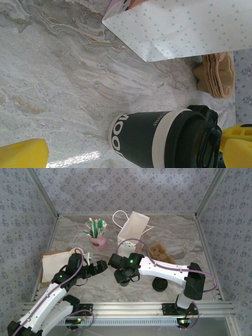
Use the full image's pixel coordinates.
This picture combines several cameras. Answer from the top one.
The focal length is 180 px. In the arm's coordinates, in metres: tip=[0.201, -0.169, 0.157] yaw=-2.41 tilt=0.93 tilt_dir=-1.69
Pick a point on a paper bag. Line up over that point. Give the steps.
Paper bag: pixel (203, 19)
Spot straight below the gripper: (43, 123)
Offset right in the image: about 0.117 m
Offset up in the image: about 0.115 m
Image right, in the arm's axes = (cos(yaw), sin(yaw)) = (cos(-2.41), sin(-2.41)) = (-0.744, -0.668)
Image up, in the arm's axes = (-sin(yaw), cos(yaw)) = (0.668, -0.744)
Move = offset right * image right + offset up * image up = 0.117 * (-0.744, -0.668) + 0.115 * (0.668, -0.744) = (-0.010, -0.164) m
New position = tip + move = (0.201, -0.169) + (-0.010, -0.164) = (0.191, -0.333) m
Length of the move = sqrt((-0.010)^2 + (-0.164)^2) = 0.164 m
Already lined up (within 0.02 m)? 0.164 >= 0.02, so no
